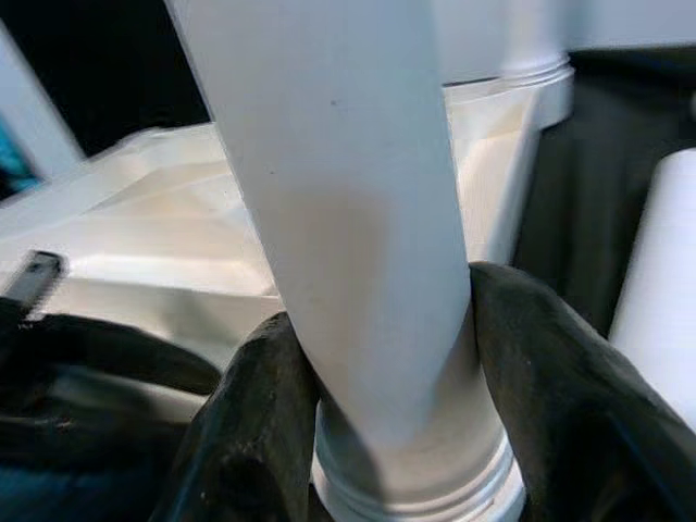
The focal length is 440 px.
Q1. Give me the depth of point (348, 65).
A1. 0.062 m

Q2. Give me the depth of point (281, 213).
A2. 0.070 m

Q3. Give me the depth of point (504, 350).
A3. 0.072 m

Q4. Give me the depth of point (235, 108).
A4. 0.066 m

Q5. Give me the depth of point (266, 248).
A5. 0.077 m

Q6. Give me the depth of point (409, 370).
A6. 0.078 m

